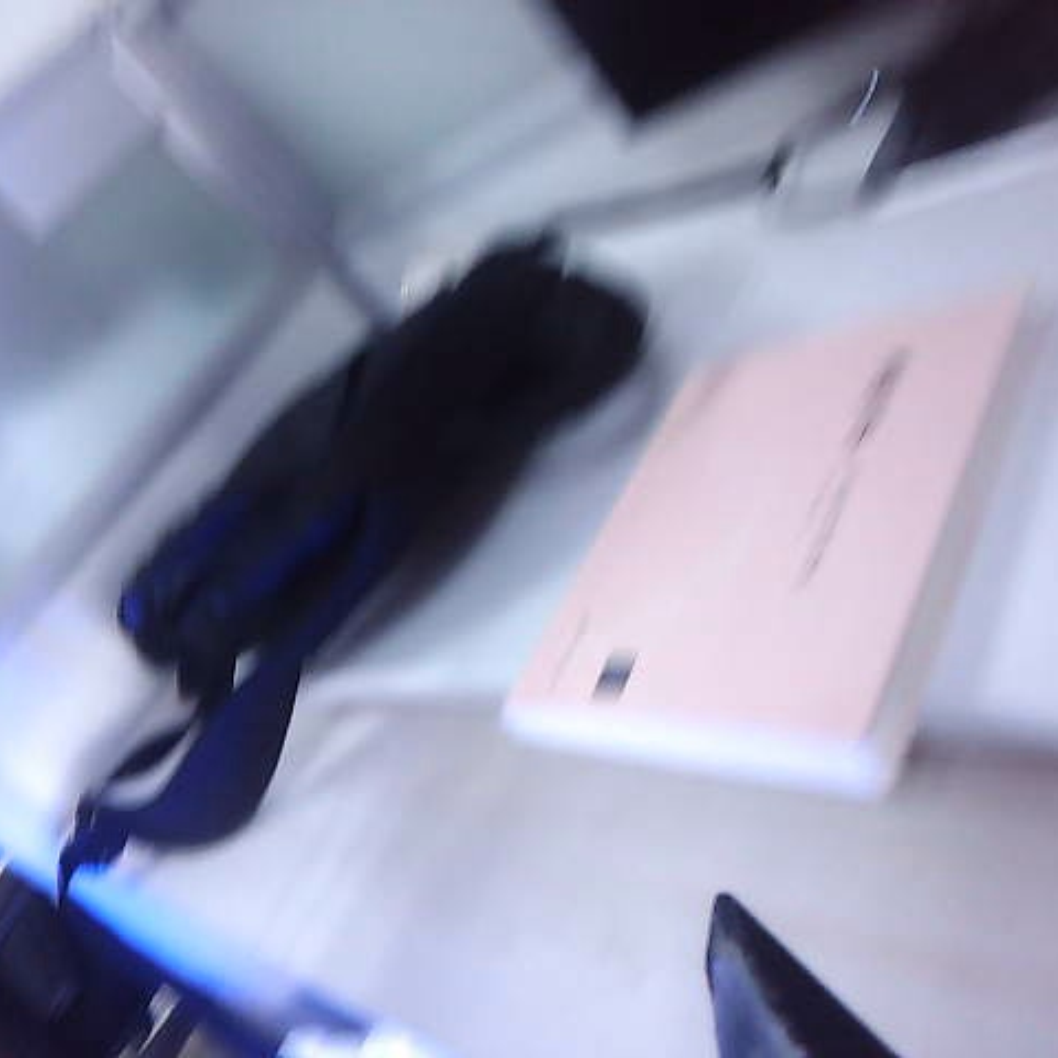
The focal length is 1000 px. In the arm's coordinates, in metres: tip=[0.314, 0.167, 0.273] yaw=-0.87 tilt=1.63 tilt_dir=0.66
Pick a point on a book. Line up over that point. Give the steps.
Book: at (787, 541)
Spot straight below the gripper: below the image
Error right in the image ≈ 0.048 m
Error up in the image ≈ 0.269 m
Image right, in the arm's axes = (cos(yaw), sin(yaw)) = (cos(-0.87), sin(-0.87)) = (0.645, -0.764)
Image up, in the arm's axes = (-sin(yaw), cos(yaw)) = (0.764, 0.645)
Move = error right × image right + error up × image up = 0.048 × (0.645, -0.764) + 0.269 × (0.764, 0.645) = (0.236, 0.137) m
New position = tip + move = (0.314, 0.167) + (0.236, 0.137) = (0.550, 0.304) m
Distance to move = √(0.236² + 0.137²) = 0.273 m
Lined up to begin with (within 0.02 m)? 0.273 ≥ 0.02, so no
